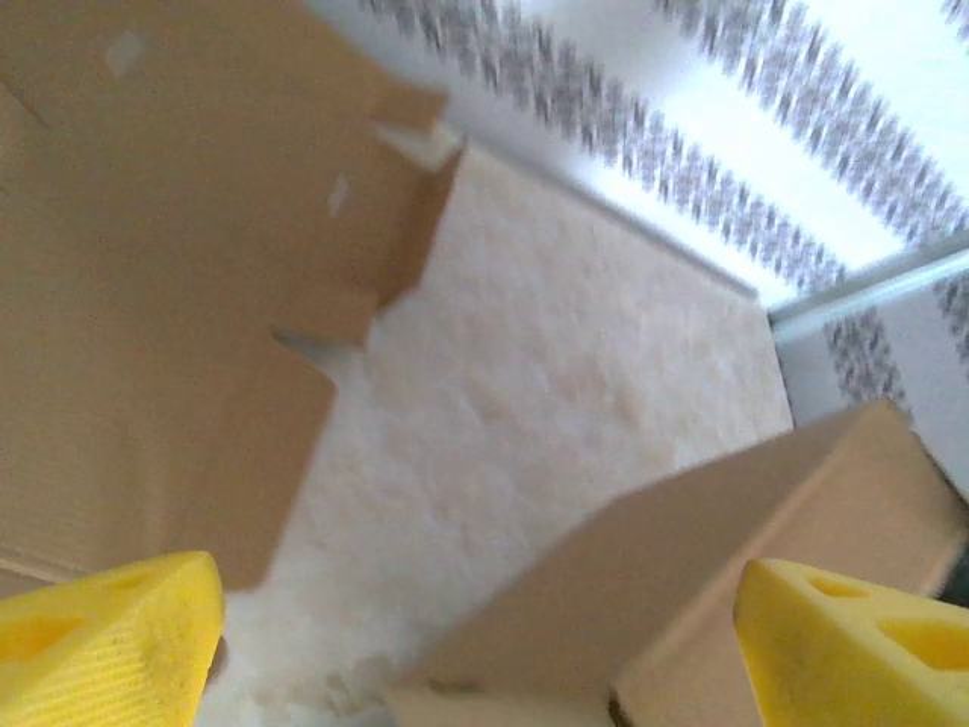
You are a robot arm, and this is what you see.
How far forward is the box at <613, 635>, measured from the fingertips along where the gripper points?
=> 3.3 cm.
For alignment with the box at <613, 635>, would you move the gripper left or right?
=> Right.
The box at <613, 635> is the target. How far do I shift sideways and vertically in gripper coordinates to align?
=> Right by 3.3 cm and down by 5.0 cm.
